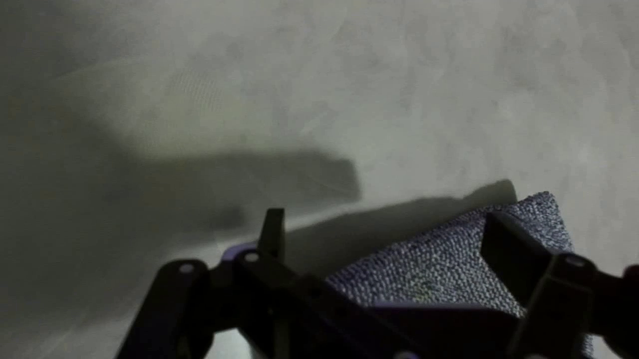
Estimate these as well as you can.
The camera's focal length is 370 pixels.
**Question:** Find the depth of the towel at 439,265. In centimetres, please. Roughly is fine. Just the number. Answer "NOT_FOUND" if you can't see it.
**Answer:** 18

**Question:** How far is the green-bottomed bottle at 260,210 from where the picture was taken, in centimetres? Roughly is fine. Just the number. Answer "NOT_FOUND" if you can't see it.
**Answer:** NOT_FOUND

